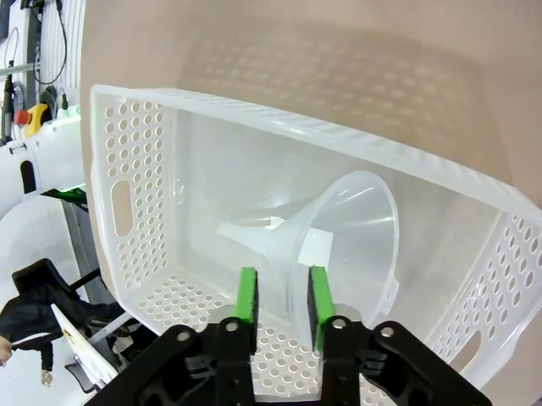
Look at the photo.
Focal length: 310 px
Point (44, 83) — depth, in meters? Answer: roughly 0.606 m
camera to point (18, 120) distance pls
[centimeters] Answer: roughly 54.1 cm
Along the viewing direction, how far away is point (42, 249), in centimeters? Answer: roughly 216.5 cm
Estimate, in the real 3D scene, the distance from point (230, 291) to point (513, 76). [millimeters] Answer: roughly 294 mm
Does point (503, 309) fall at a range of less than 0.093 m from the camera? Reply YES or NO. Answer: NO
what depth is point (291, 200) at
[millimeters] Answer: roughly 224 mm
